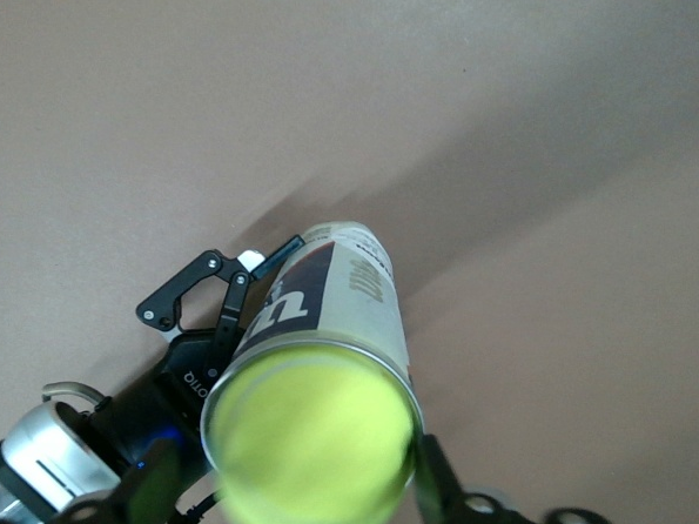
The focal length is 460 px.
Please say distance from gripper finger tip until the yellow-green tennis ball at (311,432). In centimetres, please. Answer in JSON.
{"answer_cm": 3.3}

